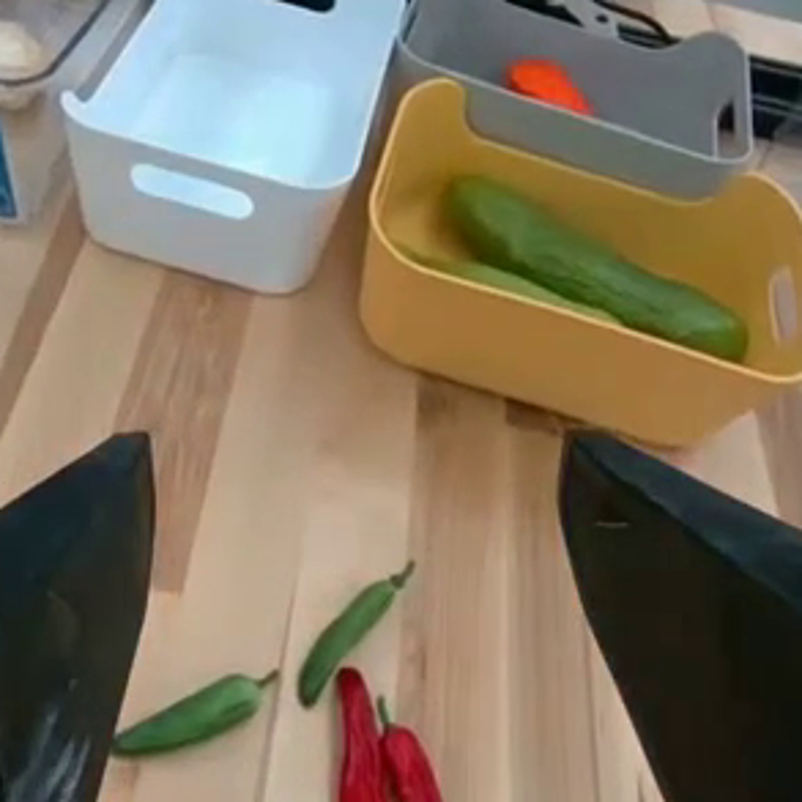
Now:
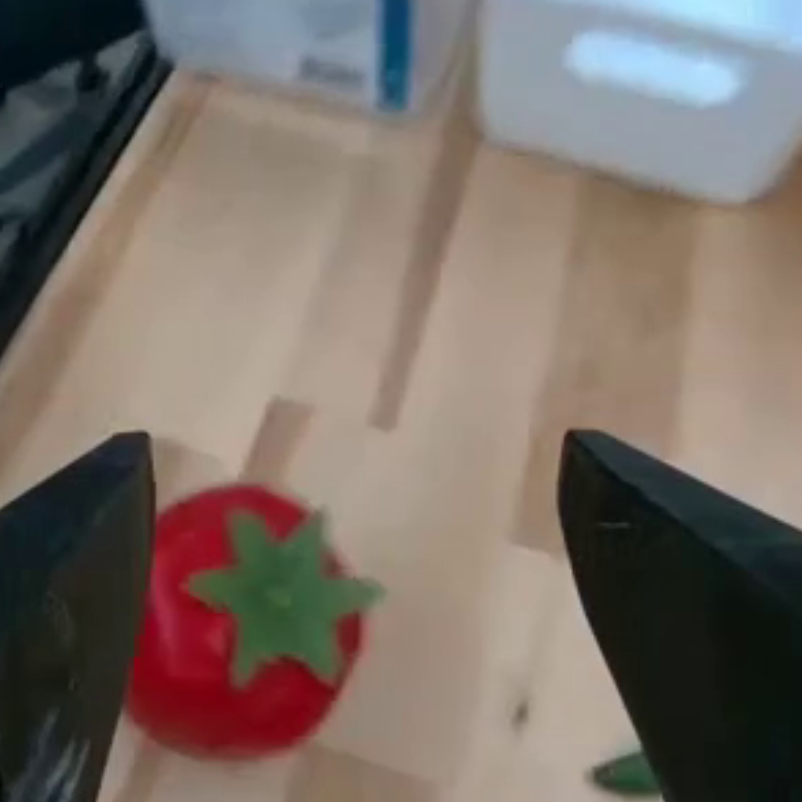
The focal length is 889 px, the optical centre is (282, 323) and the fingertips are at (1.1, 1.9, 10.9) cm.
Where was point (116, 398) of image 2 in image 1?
out of view
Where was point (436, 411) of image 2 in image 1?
[18, 468]
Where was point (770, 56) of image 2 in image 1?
[268, 185]
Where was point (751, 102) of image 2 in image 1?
[266, 218]
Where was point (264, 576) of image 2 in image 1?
out of view
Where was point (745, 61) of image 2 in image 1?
[254, 189]
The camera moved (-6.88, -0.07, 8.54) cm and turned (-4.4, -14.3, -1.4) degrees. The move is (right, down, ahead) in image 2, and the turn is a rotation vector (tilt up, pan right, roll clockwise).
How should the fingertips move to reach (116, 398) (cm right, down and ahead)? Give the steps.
Same point in image 1: out of view, so can't triangulate
Depth by eye ≈ 31.1 cm
Right of the camera = (x − centre x) × depth / focal length = (116 − 282) × 31.1 / 889 = -5.8 cm
Down from the camera = (y − centre y) × depth / focal length = (398 − 323) × 31.1 / 889 = 2.6 cm
From the fingertips = (right, down, depth) − fingertips = (-5.8, 2.6, 31.1) − (1.1, 1.9, 10.9) = (-6.9, 0.7, 20.2) cm
Would closing now pinch that exact spot? no
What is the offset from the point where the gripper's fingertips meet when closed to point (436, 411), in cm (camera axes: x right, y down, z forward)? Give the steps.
Same point in image 1: (18, 468)
Lens distortion: small
Corrected for the turn = (18, 468) rotated by (4.4, 14.3, 1.4) degrees = (246, 390)
Disparity in x = 246 − 436 = -190 px
Pixels from centre = 246 − 282 = -36 px
Depth = (focal length × move right − pixels from centre × move ahead) / disparity = (889 × (-6.88) − (-36) × 8.54) / (-190) = (-6116.32 − (-307.44)) / (-190) = -5808.88 / (-190) = 30.6 cm
Right of the camera = (x − centre x) × depth / focal length = (436 − 282) × 30.6 / 889 = 5.3 cm
Down from the camera = (y − centre y) × depth / focal length = (411 − 323) × 30.6 / 889 = 3.0 cm
From the fingertips = (right, down, depth) − fingertips = (5.3, 3.0, 30.6) − (1.1, 1.9, 10.9) = (4.2, 1.1, 19.7) cm
Would closing now pinch that exact spot? no
